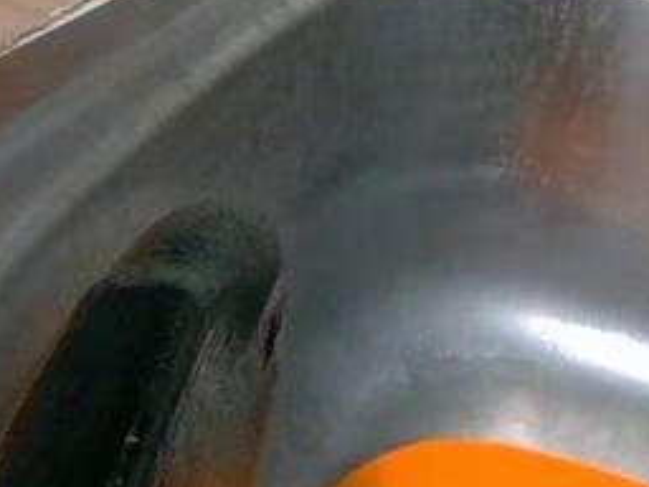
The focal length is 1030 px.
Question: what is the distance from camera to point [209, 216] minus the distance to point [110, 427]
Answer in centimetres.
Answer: I'd say 2.8 cm.

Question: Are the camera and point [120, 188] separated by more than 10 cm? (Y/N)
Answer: Y.

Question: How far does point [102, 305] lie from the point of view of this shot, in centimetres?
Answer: Roughly 8.0 cm from the viewpoint.

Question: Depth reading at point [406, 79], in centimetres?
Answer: Maybe 35.7 cm.

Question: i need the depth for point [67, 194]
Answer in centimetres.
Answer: About 19.5 cm from the camera.

